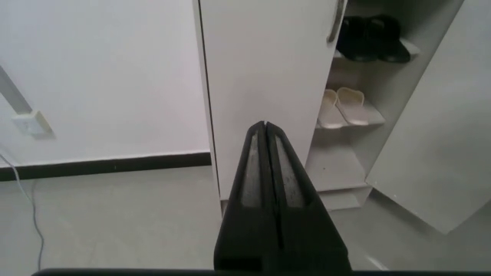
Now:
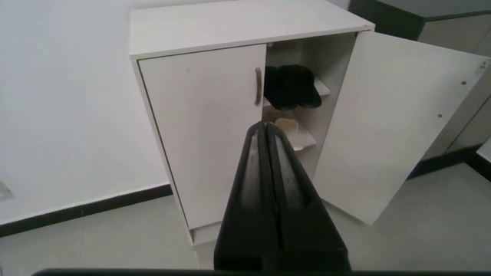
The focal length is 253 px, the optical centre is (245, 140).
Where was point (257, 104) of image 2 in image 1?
[329, 42]
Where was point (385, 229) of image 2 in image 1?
[457, 246]
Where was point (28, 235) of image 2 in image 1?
[64, 181]
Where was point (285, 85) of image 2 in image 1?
[362, 37]
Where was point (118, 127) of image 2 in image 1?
[163, 76]
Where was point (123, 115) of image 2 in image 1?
[171, 62]
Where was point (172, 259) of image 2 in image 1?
[198, 231]
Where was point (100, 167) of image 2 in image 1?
[139, 120]
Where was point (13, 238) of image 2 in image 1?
[51, 181]
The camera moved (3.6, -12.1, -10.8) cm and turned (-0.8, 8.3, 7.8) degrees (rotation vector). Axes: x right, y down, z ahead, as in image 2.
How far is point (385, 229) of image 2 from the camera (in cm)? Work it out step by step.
Match in image 1: (457, 246)
Lens distortion: small
Corrected for the turn = (457, 246) rotated by (0.8, -8.3, -7.8) degrees = (411, 207)
Disparity in x = 411 − 385 = 26 px
Pixels from centre = 411 − 245 = 166 px
Depth = (focal length × move right − pixels from centre × move ahead) ÷ disparity = (253 × 3.6 − 166 × (-10.8)) ÷ 26 = (910.8 − (-1792.8)) ÷ 26 = 2703.6 ÷ 26 = 104.0 cm
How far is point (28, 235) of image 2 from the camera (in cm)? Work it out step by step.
Match in image 1: (64, 181)
Lens distortion: small
Corrected for the turn = (64, 181) rotated by (0.8, -8.3, -7.8) degrees = (11, 212)
Disparity in y = 212 − 235 = -23 px
Pixels from centre = 212 − 140 = 72 px
Depth = (focal length × move down − pixels from centre × move ahead) ÷ disparity = (253 × (-12.1) − 72 × (-10.8)) ÷ (-23) = (-3061.3 − (-777.6)) ÷ (-23) = -2283.7 ÷ (-23) = 99.3 cm
